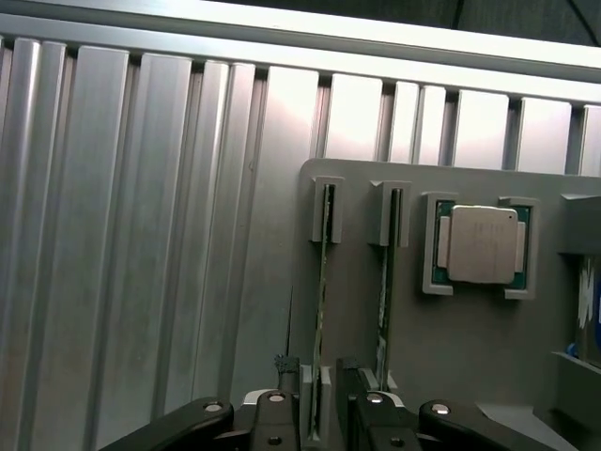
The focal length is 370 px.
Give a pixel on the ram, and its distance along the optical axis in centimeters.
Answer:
(321,272), 19.6 centimeters

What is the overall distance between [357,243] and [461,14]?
117.9 cm

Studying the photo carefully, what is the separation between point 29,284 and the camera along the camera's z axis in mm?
225

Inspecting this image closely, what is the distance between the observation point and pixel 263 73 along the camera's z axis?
9.04 inches

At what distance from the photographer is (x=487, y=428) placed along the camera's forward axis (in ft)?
0.30

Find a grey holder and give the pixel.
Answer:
[470,377]

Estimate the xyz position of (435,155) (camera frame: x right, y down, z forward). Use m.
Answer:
(0.083, -0.046, 0.227)

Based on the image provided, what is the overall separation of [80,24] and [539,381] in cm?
35.5

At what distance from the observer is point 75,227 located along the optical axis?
0.737ft

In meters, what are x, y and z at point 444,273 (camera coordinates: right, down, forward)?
(0.082, 0.025, 0.210)

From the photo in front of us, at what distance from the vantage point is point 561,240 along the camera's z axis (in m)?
0.22

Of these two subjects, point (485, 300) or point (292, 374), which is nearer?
point (292, 374)

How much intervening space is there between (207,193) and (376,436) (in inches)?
6.81

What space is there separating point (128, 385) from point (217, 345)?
6.0 centimetres

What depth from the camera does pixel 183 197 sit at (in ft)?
0.74

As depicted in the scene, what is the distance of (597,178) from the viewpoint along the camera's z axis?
0.22m

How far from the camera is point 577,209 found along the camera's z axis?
0.21 metres

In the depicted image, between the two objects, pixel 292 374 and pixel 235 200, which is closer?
pixel 292 374

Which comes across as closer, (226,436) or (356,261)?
(226,436)

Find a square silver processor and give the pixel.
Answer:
(481, 244)
